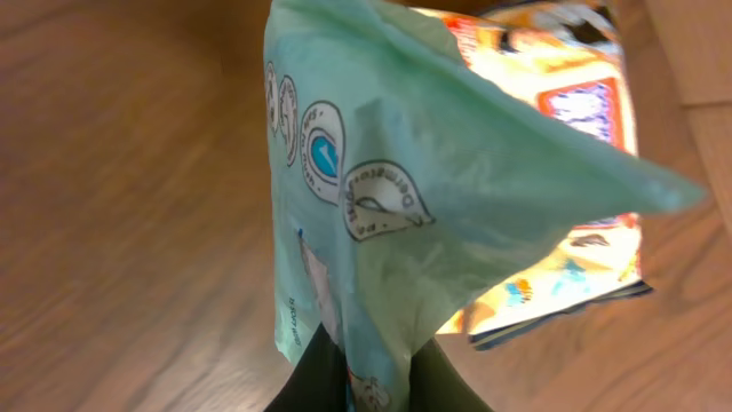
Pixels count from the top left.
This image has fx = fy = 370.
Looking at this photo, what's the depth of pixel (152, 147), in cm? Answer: Close to 20.0cm.
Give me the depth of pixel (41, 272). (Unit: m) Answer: About 0.192m.
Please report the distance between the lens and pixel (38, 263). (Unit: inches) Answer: I'd estimate 7.5in.
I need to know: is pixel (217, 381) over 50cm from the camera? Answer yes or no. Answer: No.
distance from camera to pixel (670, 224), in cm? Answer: Roughly 32.2cm.
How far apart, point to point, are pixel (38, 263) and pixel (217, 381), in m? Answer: About 0.116m, straight-line.
